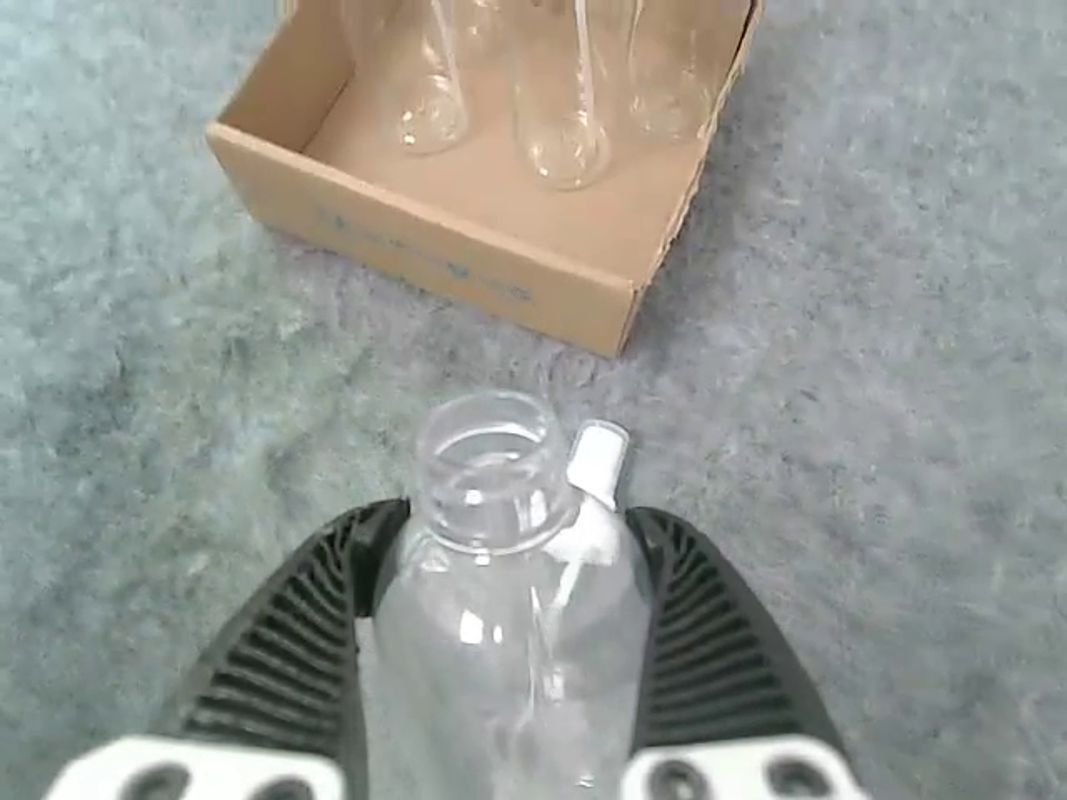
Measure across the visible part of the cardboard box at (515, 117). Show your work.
Real span: about 16.5 cm
Opposite edges: (277, 31), (697, 184)
Span in pixels = sqrt((697 - 277)^2 + (184 - 31)^2) = 447 px
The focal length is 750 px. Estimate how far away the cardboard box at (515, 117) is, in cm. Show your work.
Distance = focal length * real span / span in pixels = 750 * 16.5 / 447 = 27.7 cm
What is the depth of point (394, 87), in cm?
33.5
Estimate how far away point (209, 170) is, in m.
0.318
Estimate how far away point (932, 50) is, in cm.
34.8
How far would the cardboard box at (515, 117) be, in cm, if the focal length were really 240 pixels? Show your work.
Distance = focal length * real span / span in pixels = 240 * 16.5 / 447 = 8.9 cm
